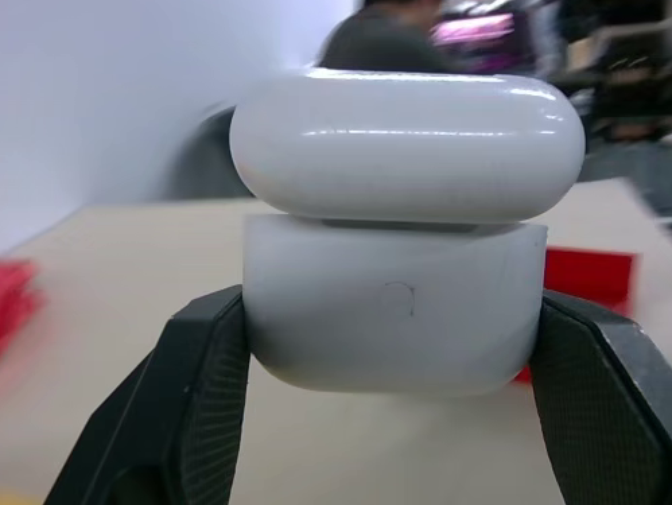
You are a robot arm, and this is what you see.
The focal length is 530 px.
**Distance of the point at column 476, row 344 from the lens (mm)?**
about 83 millimetres

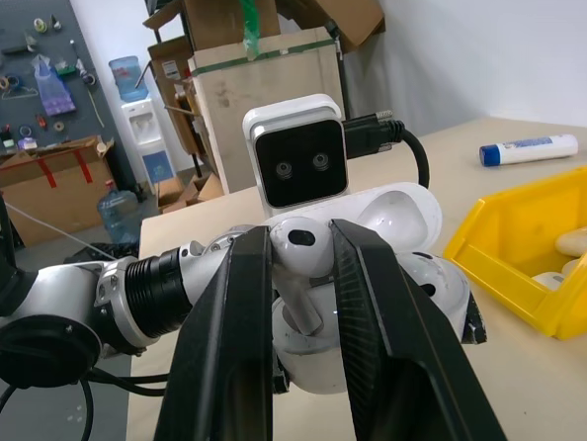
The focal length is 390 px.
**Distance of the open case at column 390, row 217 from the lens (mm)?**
about 125 millimetres

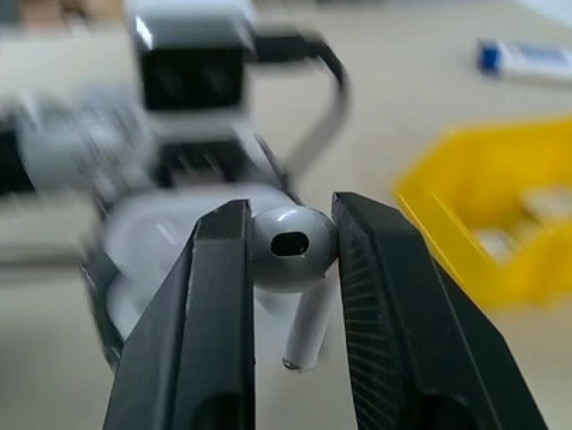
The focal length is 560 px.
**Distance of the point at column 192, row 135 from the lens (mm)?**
about 233 millimetres

